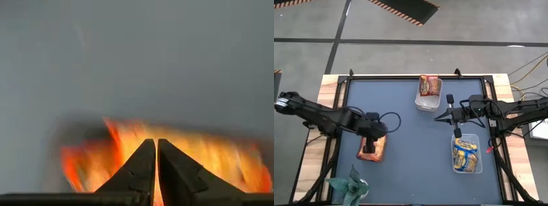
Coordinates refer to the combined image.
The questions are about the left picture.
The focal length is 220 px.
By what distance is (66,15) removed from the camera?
10.51 inches

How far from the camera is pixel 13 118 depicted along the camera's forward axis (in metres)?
0.26

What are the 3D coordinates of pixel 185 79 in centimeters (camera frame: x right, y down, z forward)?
(5.9, -2.8, 26.6)

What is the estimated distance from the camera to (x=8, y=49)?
264mm

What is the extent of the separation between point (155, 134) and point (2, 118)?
7.37 inches

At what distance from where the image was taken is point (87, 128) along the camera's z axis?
0.846 ft

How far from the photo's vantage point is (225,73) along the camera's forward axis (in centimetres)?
26.7

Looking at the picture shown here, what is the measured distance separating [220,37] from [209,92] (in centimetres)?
6.9

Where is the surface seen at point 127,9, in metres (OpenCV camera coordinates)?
(-0.012, -0.115, 0.268)

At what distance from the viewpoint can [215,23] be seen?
0.885 feet

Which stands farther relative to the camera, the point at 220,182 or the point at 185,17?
the point at 185,17

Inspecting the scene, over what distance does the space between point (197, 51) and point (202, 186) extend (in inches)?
9.13

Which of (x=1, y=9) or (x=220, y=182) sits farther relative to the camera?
(x=1, y=9)

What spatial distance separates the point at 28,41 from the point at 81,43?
0.212 feet

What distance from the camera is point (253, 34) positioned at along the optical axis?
0.27 meters

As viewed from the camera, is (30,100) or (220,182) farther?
(30,100)

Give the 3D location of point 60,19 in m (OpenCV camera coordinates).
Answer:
(-0.094, -0.102, 0.267)

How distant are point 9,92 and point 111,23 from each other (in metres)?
0.15

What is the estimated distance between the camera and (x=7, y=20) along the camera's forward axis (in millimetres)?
266

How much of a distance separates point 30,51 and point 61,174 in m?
0.15

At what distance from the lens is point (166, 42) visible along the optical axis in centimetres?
26.8
